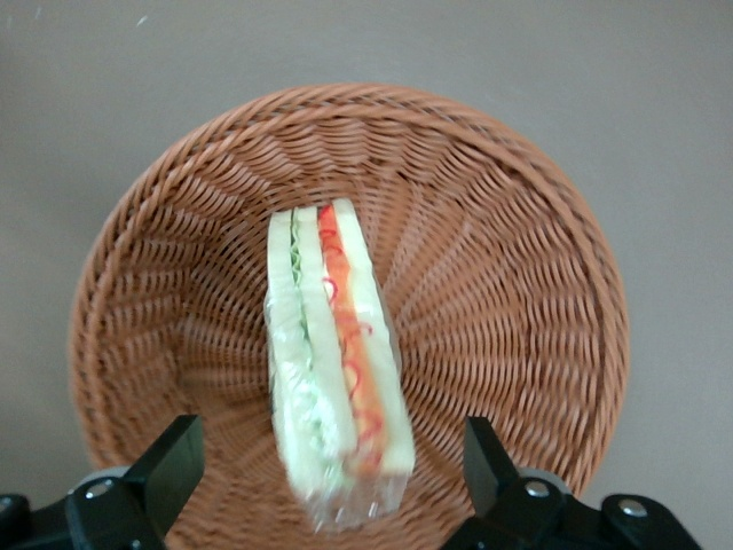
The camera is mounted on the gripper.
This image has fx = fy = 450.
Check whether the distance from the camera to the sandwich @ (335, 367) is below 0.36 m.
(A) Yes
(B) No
A
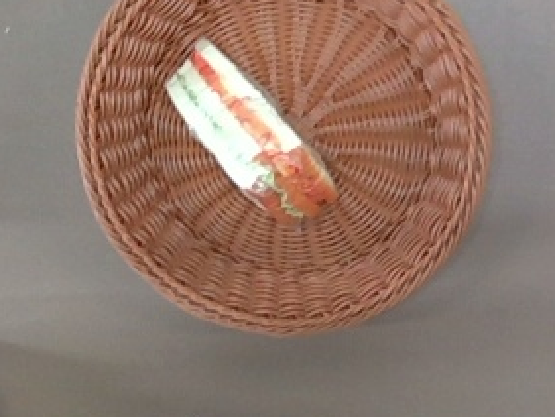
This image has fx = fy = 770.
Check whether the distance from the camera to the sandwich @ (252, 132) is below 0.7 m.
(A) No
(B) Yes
B
